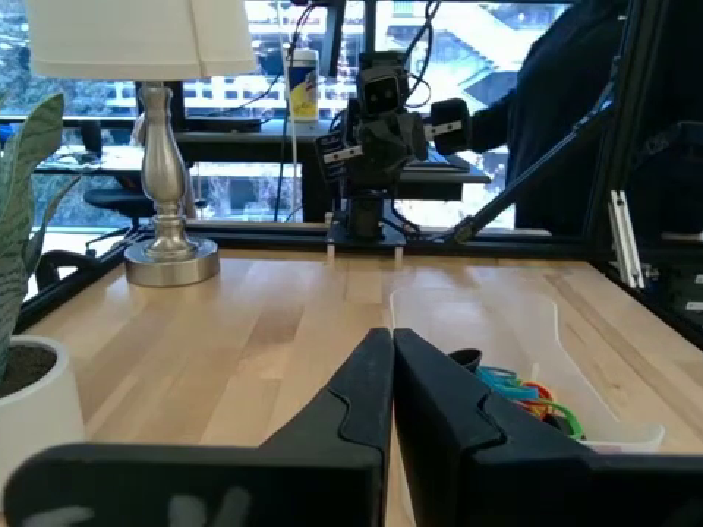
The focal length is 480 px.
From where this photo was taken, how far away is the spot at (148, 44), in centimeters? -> 49.5
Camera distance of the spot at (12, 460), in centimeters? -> 27.3
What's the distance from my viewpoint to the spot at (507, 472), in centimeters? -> 4.9
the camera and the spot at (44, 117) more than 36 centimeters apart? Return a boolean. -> false
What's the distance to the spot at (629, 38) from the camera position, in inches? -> 25.8
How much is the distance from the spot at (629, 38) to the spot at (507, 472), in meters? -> 0.778
